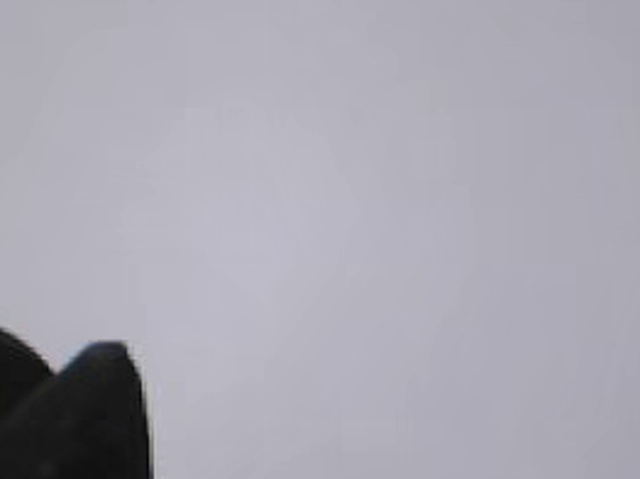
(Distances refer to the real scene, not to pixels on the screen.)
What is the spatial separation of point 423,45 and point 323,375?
0.11 meters

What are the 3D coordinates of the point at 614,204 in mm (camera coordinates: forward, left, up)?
(353, -88, 11)

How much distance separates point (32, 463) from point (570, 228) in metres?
0.27

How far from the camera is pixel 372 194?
35.8 centimetres

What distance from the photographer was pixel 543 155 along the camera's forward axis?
0.36 metres

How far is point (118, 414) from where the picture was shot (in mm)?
109

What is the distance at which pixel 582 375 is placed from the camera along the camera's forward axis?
33.2cm

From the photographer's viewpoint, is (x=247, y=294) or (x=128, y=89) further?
(x=128, y=89)

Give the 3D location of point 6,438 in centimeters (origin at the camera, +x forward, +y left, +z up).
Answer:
(10.1, 2.5, -1.6)

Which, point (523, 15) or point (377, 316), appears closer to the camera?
point (377, 316)

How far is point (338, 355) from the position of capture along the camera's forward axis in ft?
1.11

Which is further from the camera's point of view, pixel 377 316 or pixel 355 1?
pixel 355 1

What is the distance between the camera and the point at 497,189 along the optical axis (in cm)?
35.7

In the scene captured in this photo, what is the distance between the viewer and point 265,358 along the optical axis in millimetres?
340

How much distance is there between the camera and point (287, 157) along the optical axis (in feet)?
1.20

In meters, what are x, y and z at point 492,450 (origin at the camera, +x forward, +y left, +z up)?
(0.326, -0.047, -0.057)

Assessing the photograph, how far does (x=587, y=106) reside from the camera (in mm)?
367

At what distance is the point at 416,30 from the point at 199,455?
0.490 ft

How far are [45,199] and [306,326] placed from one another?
8.8cm

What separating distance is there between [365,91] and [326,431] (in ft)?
0.35

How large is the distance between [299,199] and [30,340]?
0.09 meters
